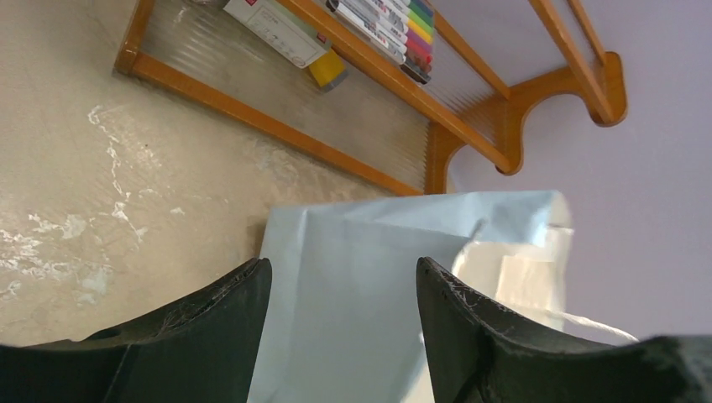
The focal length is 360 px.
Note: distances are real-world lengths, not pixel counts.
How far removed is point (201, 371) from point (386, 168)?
1.677 ft

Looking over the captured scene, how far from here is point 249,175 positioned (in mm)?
413

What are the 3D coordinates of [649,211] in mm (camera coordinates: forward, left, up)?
(561, -452, -10)

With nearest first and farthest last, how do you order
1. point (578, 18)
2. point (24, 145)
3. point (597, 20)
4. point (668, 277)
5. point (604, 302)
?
point (24, 145), point (578, 18), point (597, 20), point (668, 277), point (604, 302)

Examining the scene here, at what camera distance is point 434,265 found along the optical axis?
131 mm

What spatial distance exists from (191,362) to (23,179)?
0.305 metres

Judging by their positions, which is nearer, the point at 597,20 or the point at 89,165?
the point at 89,165

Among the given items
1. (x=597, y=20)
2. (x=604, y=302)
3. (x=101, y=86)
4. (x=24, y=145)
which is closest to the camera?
(x=24, y=145)

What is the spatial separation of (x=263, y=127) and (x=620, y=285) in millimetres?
682

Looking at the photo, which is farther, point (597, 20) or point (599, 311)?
point (599, 311)

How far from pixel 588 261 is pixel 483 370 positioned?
0.722m

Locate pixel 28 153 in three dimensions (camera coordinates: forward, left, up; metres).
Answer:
(0.281, 0.261, 0.041)

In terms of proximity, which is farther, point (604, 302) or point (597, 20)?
point (604, 302)

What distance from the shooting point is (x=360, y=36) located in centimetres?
33.5

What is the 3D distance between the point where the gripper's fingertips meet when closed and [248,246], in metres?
0.278

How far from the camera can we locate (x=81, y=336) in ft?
0.943

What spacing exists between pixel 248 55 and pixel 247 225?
0.649 feet

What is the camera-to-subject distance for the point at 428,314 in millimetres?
123

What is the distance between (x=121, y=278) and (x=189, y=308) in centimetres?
28.0

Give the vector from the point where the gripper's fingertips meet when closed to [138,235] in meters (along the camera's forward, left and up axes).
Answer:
(0.177, 0.195, -0.003)

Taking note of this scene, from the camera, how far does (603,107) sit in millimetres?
435

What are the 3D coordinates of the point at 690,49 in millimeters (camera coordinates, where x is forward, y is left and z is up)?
(436, -400, 190)

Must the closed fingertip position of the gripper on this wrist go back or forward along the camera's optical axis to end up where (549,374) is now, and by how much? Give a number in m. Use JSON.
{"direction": "back", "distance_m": 0.101}

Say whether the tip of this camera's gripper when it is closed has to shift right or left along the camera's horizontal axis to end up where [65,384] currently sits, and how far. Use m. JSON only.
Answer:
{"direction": "left", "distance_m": 0.032}

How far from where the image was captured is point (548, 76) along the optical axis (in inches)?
21.01

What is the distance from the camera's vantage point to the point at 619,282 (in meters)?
0.657

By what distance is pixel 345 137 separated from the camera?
0.517 metres
